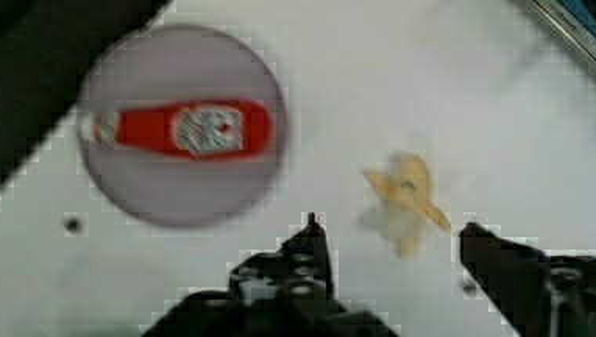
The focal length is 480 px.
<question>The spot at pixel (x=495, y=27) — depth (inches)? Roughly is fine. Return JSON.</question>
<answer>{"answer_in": 23}</answer>
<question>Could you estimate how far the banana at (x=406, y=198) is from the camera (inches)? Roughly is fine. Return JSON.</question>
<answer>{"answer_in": 23}</answer>
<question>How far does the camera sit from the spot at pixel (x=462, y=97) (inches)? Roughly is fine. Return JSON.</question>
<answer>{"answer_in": 23}</answer>
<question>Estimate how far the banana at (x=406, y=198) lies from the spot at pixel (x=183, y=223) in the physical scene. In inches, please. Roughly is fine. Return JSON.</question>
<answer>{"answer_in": 11}</answer>
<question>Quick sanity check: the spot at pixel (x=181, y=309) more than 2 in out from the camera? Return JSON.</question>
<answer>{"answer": true}</answer>
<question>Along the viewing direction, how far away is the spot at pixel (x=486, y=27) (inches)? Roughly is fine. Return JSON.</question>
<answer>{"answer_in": 23}</answer>
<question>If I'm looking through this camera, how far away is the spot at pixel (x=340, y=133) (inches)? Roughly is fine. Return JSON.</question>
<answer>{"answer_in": 23}</answer>
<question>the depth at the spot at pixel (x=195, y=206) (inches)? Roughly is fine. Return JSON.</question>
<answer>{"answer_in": 22}</answer>
